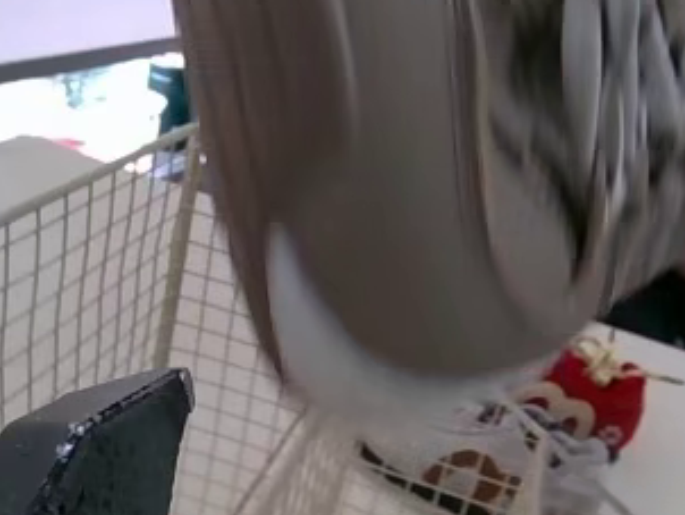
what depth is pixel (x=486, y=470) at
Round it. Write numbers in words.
nineteen inches
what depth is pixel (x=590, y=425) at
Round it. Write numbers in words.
twenty-two inches
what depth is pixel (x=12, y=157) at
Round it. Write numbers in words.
thirty-two inches
